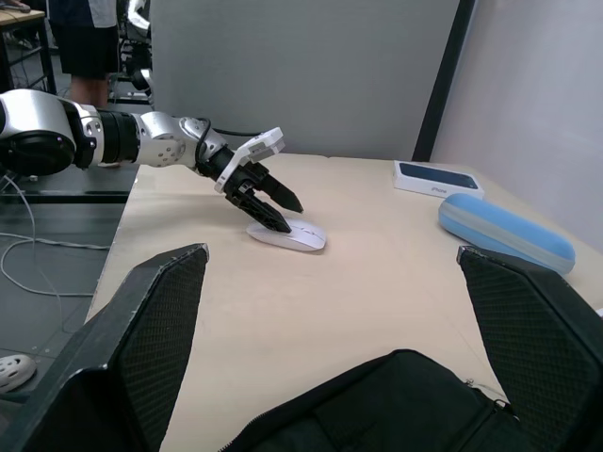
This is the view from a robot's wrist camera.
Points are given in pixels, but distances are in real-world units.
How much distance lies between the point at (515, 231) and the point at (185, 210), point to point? Around 19.5 inches.
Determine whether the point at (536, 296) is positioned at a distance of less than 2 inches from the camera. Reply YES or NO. NO.
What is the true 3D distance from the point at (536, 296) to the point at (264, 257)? Around 16.1 inches.
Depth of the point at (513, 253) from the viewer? Around 22.1 inches.
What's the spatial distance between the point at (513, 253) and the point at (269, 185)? Around 15.0 inches.
